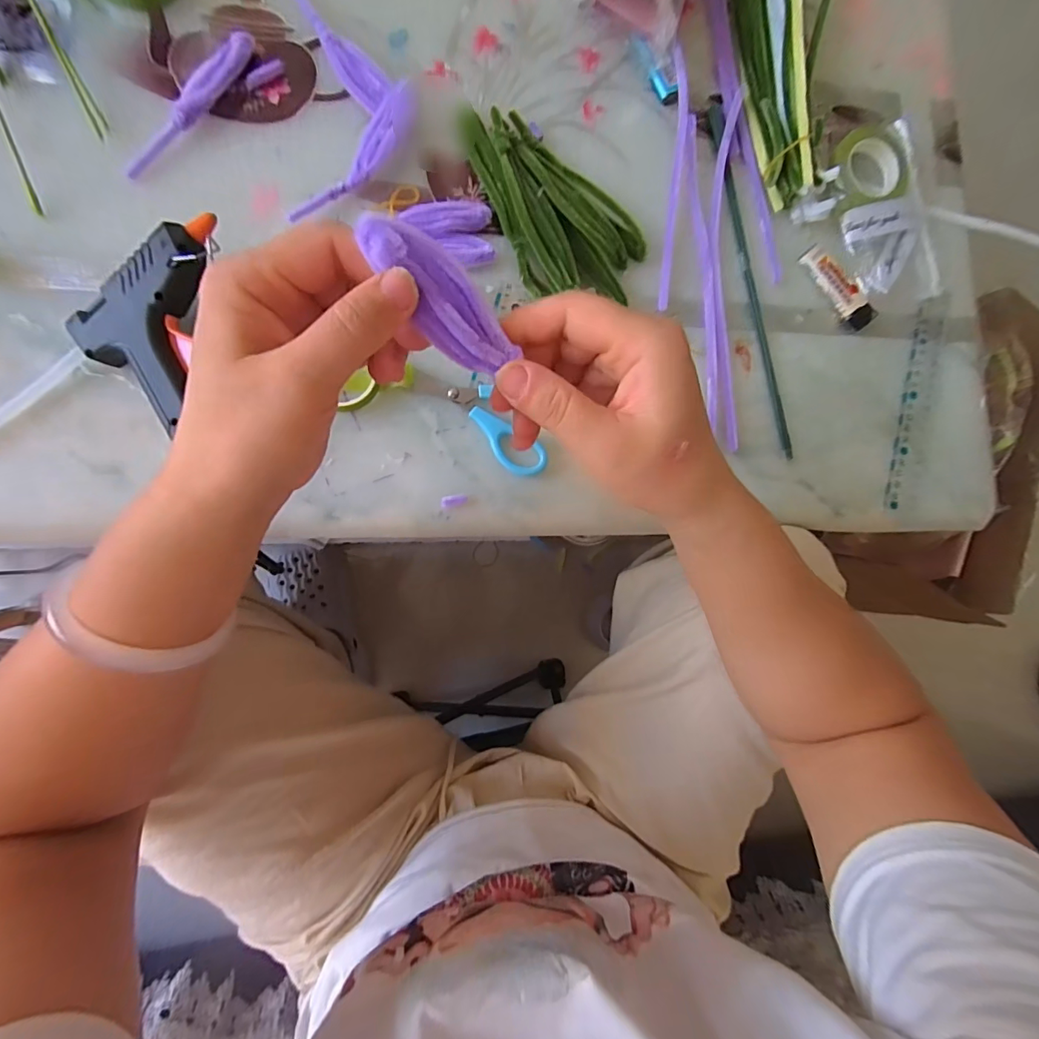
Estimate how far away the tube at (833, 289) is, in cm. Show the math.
Opposite edges: (810, 248), (865, 328)
Physical size: about 7.9 cm
Size in the image = sqrt((865 - 810)^2 + (328 - 248)^2) = 97 px
Focal length: about 460 px
Depth = focal length * physical size / size in the image = 460 * 7.9 / 97 = 37.5 cm
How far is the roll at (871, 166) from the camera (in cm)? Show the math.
Opposite edges: (861, 126), (878, 202)
Physical size: about 6.4 cm
Size in the image = sqrt((878 - 861)^2 + (202 - 126)^2) = 78 px
Depth = focal length * physical size / size in the image = 460 * 6.4 / 78 = 37.7 cm
